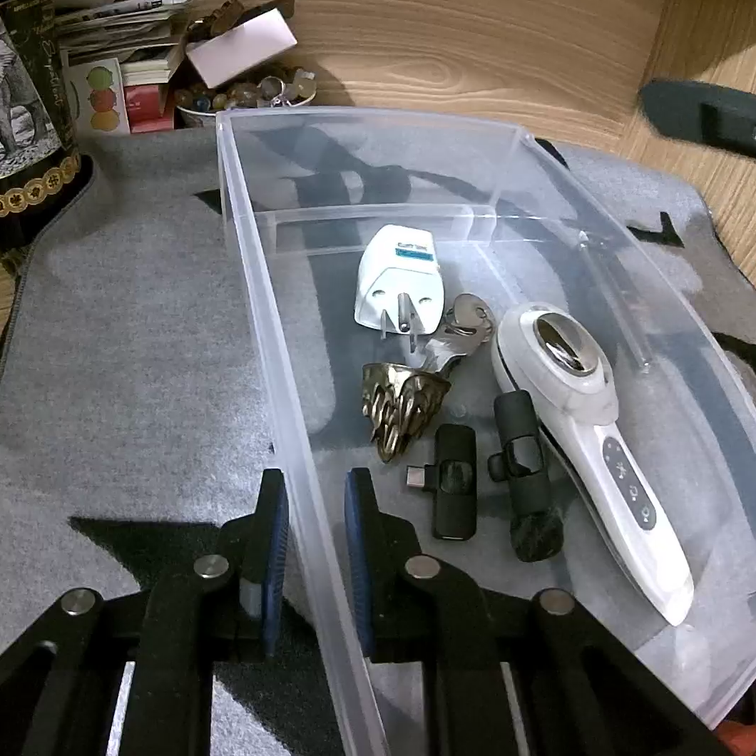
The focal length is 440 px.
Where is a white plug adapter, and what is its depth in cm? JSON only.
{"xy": [397, 276], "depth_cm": 16.6}
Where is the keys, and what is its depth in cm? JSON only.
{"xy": [461, 322], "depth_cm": 18.9}
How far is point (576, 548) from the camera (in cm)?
14.1
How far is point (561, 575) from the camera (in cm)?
13.5
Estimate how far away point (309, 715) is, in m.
0.104
